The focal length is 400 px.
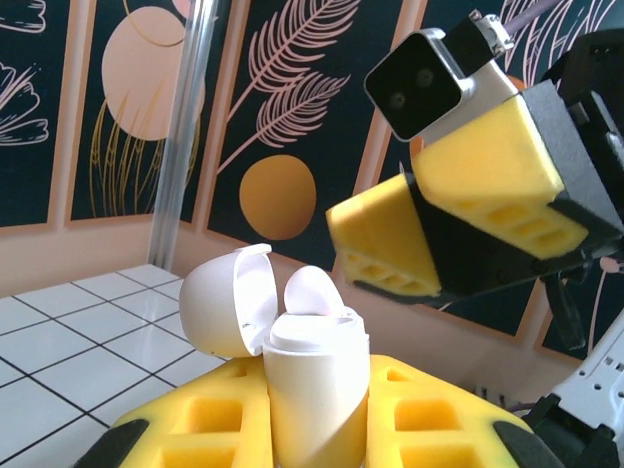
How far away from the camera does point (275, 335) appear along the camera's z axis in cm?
7.3

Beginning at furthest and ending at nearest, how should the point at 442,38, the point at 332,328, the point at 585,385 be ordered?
1. the point at 585,385
2. the point at 442,38
3. the point at 332,328

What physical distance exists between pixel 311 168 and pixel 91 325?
47.6 centimetres

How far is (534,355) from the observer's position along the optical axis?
682mm

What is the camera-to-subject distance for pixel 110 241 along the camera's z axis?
80.0 centimetres

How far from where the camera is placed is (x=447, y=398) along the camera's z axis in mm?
70

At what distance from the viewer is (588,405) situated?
374mm

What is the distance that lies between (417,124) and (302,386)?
16.9cm

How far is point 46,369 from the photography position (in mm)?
484

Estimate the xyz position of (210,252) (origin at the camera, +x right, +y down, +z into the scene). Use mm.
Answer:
(-232, 42, 901)

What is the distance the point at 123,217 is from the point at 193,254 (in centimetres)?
17.5

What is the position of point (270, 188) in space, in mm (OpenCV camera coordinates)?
(-87, -96, 833)

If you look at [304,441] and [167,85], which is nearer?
[304,441]

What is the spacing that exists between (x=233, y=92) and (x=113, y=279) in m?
0.454

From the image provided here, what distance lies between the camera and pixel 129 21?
2.269ft

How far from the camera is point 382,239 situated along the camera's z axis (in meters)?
0.161

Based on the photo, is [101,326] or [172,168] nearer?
[101,326]

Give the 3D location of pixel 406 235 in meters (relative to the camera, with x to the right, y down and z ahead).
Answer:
(0.041, 0.001, 0.171)

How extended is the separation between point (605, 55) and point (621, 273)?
1.838 feet

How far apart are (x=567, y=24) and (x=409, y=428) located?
760mm

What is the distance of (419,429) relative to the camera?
7.1 centimetres

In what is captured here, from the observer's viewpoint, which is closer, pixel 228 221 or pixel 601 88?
pixel 601 88

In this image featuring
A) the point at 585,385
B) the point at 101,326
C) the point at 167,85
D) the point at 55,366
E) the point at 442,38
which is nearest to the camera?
the point at 442,38
